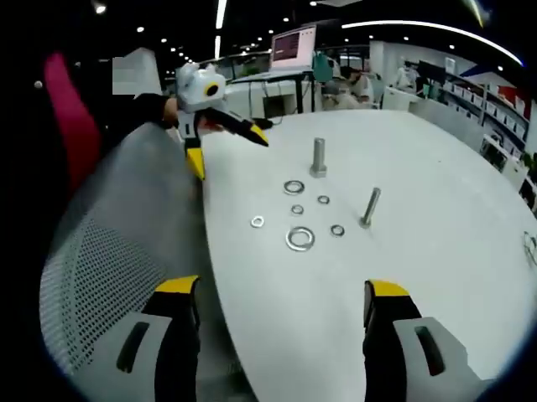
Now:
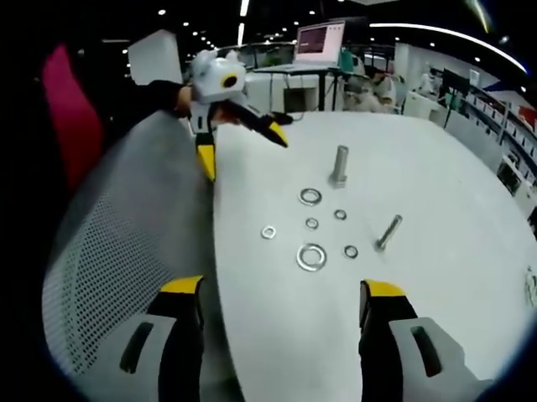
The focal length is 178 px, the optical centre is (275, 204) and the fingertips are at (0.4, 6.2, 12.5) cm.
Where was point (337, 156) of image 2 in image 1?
[315, 148]
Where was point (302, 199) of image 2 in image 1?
[286, 190]
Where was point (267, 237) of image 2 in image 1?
[256, 226]
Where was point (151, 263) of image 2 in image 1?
[147, 261]
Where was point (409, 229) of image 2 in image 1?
[392, 206]
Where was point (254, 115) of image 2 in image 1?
[236, 120]
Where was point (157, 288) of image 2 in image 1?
[153, 286]
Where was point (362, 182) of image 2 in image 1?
[341, 171]
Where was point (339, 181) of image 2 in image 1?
[319, 171]
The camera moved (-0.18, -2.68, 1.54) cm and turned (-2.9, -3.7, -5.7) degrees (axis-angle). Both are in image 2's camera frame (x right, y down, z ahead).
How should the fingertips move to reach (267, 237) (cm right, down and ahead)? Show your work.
Same point in image 1: (256, 226)
Lens distortion: small
Without the rotation = (256, 226) rotated by (2.9, 3.7, 5.7) degrees = (266, 215)
Parallax in y = 215 - 237 = -22 px
Pixels from centre = 215 - 204 = 11 px
Depth = (focal length * move down - pixels from centre * move ahead) / parallax = (178 * (-2.68) - 11 * 1.54) / (-22) = (-477.04 - 16.94) / (-22) = -493.98 / (-22) = 22.5 cm
Right of the camera = (x - centre x) * depth / focal length = (267 - 275) * 22.5 / 178 = -1.0 cm
Down from the camera = (y - centre y) * depth / focal length = (237 - 204) * 22.5 / 178 = 4.2 cm
Offset = (right, down, depth) - fingertips = (-1.0, 4.2, 22.5) - (0.4, 6.2, 12.5) = (-1.4, -2.0, 10.0) cm
Would closing now pinch that exact spot? no
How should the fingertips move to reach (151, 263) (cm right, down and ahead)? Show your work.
Same point in image 1: (147, 261)
Lens distortion: too large to triangulate
Depth by eye ~ 14.4 cm
Right of the camera ~ -12.8 cm
Down from the camera ~ 6.1 cm
Offset = (right, down, depth) - fingertips = (-12.8, 6.1, 14.4) - (0.4, 6.2, 12.5) = (-13.2, -0.1, 1.9) cm
Would closing now pinch that exact spot? no
